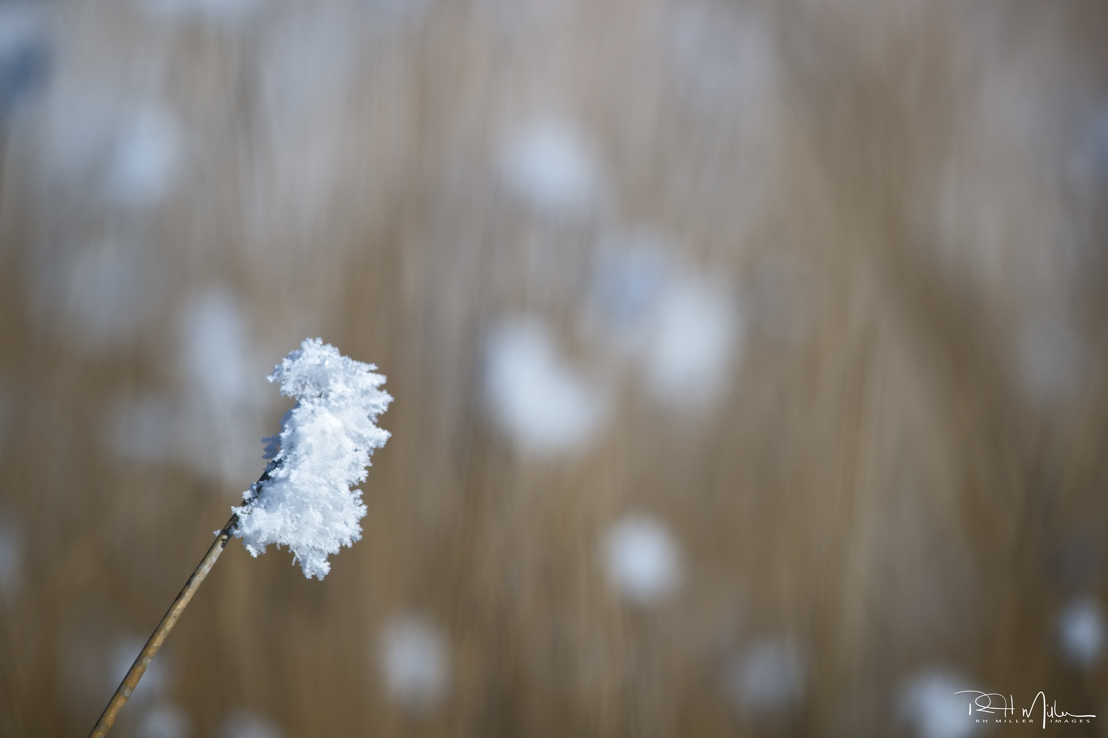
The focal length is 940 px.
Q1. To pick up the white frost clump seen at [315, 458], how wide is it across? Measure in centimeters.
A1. Approximately 1.9 centimeters.

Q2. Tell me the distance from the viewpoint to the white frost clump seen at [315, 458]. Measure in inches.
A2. Approximately 6.9 inches.

